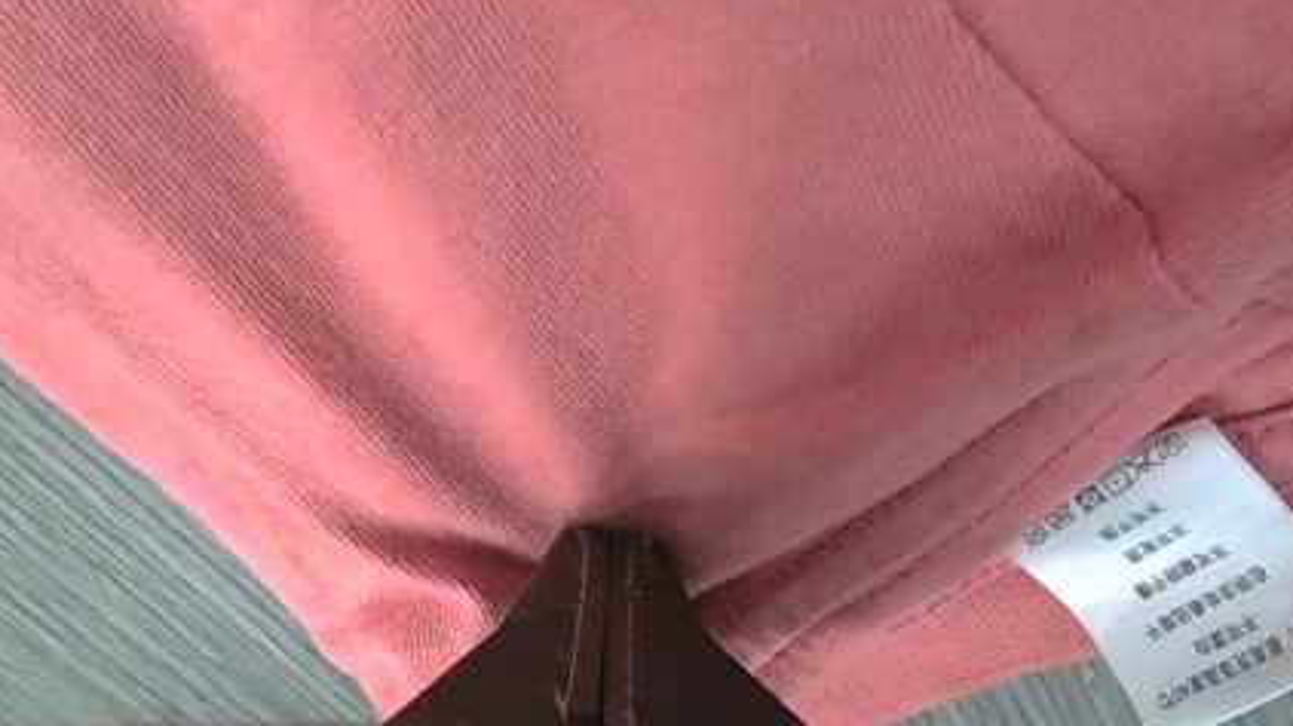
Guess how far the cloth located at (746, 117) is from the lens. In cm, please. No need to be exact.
11 centimetres, roughly.
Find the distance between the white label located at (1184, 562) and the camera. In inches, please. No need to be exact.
It's 5 inches away.
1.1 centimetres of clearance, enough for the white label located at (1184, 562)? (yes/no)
no
